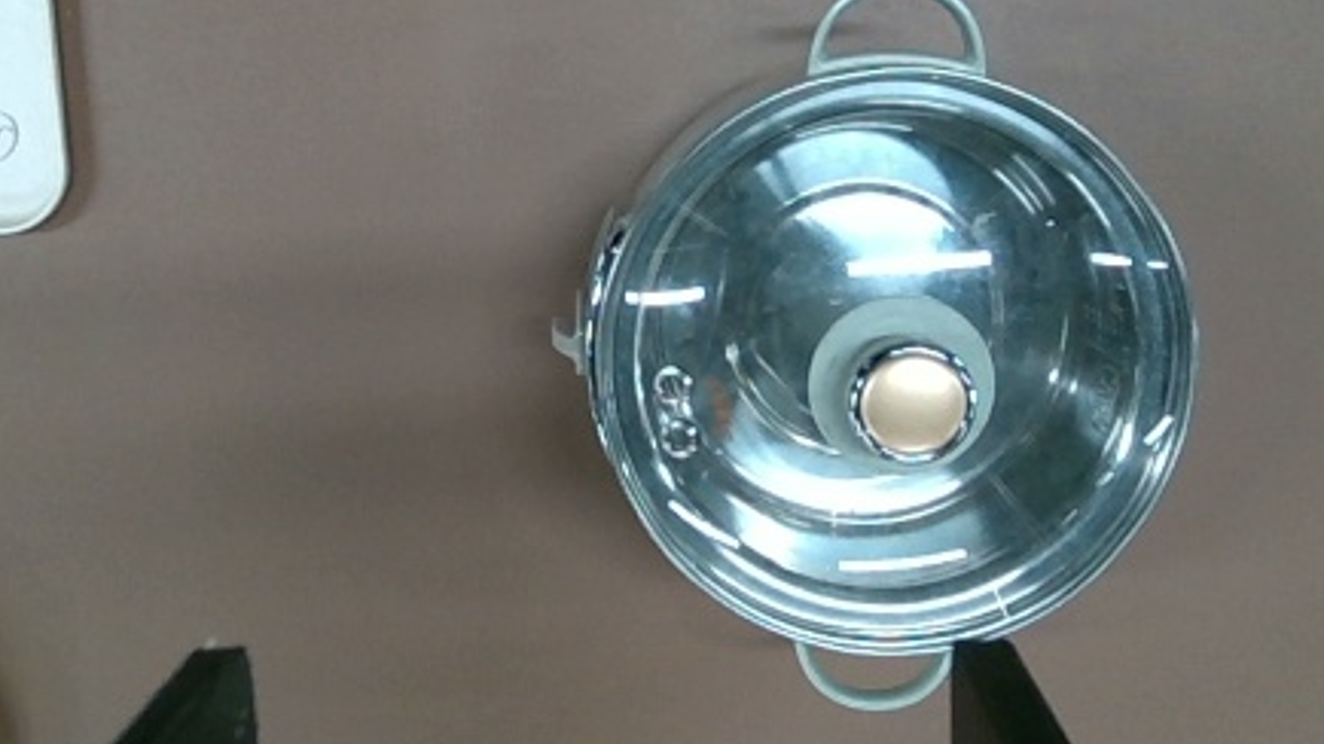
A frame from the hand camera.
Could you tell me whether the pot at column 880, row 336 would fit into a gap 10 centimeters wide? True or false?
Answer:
false
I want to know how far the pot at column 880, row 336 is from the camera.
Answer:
43 centimeters
